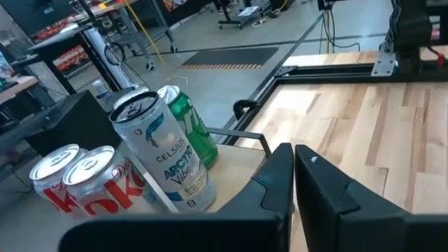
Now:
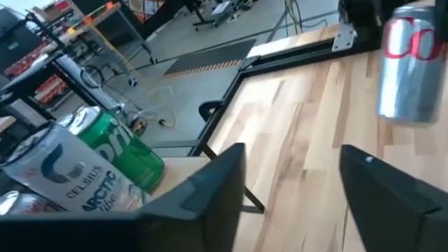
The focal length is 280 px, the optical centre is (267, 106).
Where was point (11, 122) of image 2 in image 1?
[33, 83]
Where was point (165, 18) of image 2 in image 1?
[192, 11]
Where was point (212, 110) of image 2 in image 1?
[246, 109]
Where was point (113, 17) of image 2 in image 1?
[144, 1]
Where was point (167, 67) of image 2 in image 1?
[186, 58]
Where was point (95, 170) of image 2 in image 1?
[180, 142]
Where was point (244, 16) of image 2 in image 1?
[269, 24]
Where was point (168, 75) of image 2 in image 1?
[186, 66]
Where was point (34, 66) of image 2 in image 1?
[62, 33]
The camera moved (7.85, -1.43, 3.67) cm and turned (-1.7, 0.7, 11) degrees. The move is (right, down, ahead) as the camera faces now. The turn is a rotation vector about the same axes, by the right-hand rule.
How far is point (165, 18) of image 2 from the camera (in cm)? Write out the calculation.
Match in image 1: (192, 11)
Lens distortion: small
Without the rotation = (192, 11) rotated by (1.7, -0.7, -11) degrees = (170, 18)
Parallax in x = 170 − 165 = 5 px, too small to triangulate
Depth ≈ 535.7 cm
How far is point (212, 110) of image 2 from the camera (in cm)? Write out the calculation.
Match in image 1: (246, 109)
Lens distortion: small
Without the rotation = (246, 109) rotated by (1.7, -0.7, -11) degrees = (243, 105)
Parallax in x = 243 − 212 = 31 px
Pixels from centre = 243 − 267 = -24 px
Depth = (focal length × move right − pixels from centre × move ahead) / parallax = (280 × 7.85 − (-24) × 3.67) / 31 = (2198 − (-88.08)) / 31 = 2286.08 / 31 = 73.7 cm
